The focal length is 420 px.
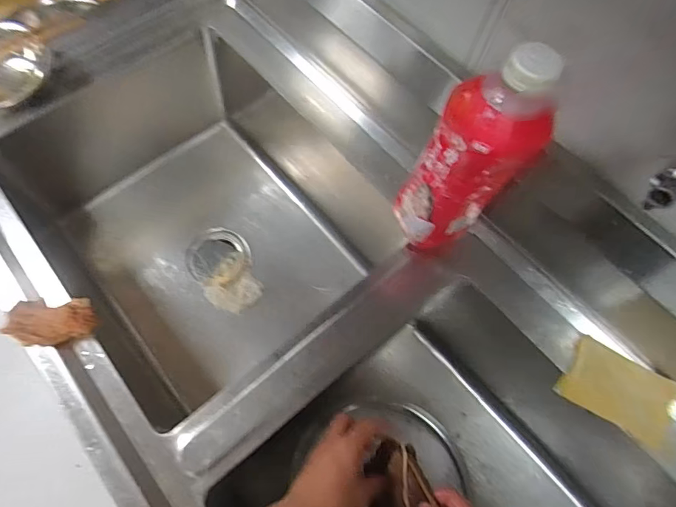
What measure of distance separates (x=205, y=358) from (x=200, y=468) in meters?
0.298

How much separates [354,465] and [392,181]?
0.362 m

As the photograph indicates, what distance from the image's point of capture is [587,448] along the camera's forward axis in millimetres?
588

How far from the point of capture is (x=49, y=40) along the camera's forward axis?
0.572 metres

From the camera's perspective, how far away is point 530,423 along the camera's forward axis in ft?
2.180

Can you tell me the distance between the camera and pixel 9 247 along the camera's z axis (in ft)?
1.661

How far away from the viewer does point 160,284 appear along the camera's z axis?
0.756 meters

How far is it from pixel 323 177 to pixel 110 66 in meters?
0.385

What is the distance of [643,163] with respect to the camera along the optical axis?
435mm

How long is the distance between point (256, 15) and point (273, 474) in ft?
2.418

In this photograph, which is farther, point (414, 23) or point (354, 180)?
point (354, 180)

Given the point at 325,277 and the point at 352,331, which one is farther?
the point at 325,277

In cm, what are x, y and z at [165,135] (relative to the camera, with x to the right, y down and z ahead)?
(-33.9, -23.1, 80.2)

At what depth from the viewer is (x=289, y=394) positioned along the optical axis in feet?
1.564

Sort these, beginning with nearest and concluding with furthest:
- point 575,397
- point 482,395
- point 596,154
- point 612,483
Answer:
point 596,154 < point 575,397 < point 612,483 < point 482,395

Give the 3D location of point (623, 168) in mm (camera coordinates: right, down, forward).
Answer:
(283, -84, 455)

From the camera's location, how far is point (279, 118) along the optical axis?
2.636 feet

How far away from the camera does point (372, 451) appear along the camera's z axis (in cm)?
49.9

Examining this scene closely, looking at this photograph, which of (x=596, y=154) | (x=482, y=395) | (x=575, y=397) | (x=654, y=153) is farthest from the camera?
(x=482, y=395)

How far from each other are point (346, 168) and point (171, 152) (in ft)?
1.264

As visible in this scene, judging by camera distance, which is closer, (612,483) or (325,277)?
(612,483)

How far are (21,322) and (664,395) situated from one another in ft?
2.307

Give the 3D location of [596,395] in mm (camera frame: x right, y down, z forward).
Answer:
(296, 165, 524)
